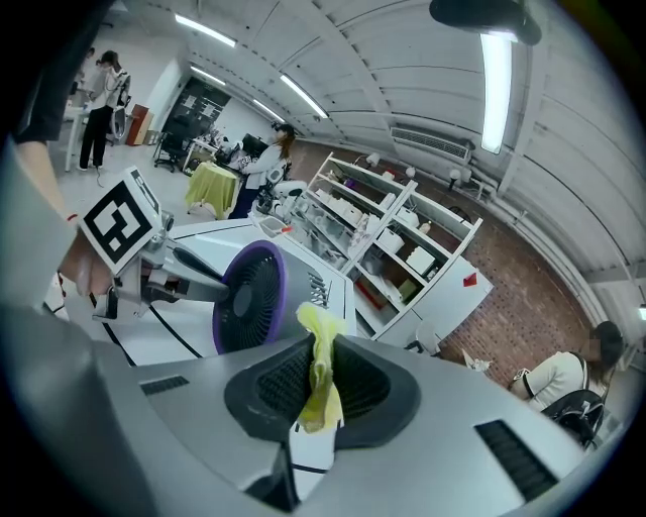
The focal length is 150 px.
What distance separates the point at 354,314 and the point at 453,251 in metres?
2.24

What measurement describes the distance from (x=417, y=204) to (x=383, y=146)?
1844 millimetres

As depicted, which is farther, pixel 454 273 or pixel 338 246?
pixel 338 246

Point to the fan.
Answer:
(250, 294)

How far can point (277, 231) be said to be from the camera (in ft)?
1.74

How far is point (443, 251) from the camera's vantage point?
1.50m

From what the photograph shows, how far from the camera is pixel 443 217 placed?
1707 mm

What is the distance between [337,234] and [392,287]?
1.19 meters

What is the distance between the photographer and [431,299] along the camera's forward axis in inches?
60.46

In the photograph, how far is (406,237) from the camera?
233.3 cm

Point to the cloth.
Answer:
(321, 380)

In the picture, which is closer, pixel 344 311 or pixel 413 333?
pixel 344 311

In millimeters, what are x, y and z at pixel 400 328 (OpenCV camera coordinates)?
(923, 857, 1699)

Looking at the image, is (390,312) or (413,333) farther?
(390,312)

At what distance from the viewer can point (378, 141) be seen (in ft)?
9.45

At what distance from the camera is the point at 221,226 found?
1.494 ft

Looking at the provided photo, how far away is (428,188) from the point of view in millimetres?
2231

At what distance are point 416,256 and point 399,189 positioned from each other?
3.428 ft

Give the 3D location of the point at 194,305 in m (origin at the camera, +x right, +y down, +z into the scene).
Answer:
(-0.238, 0.082, 0.218)
